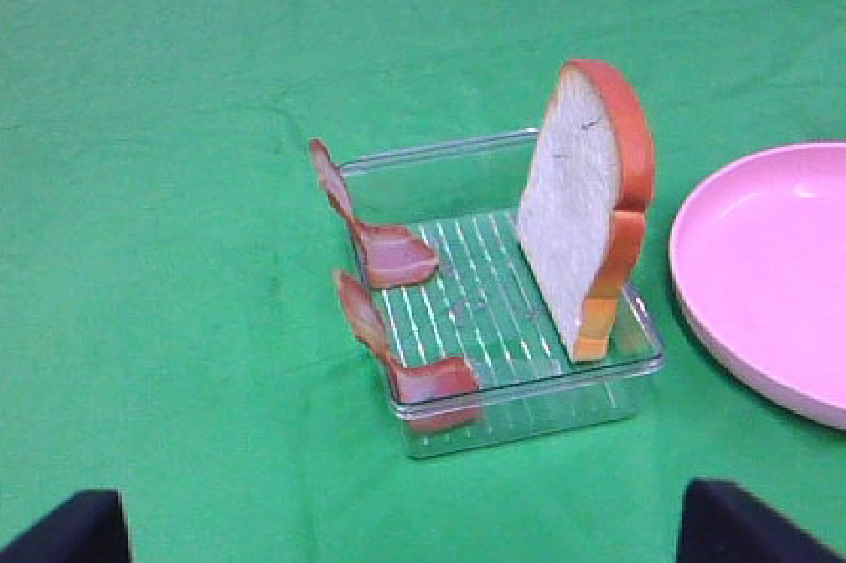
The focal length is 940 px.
- Would advancing the gripper 880 millimeters along its pointing direction carry the fingertips beyond the point level with the bacon strip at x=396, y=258? (yes/no)
= Yes.
- With a reach of 200 millimeters from the fingertips, would the gripper be unable to touch the top bread slice without moving the arm? (yes/no)
= Yes.
- Horizontally in the photo, is the path from the bacon strip to the top bread slice to the right or to the left?
= right
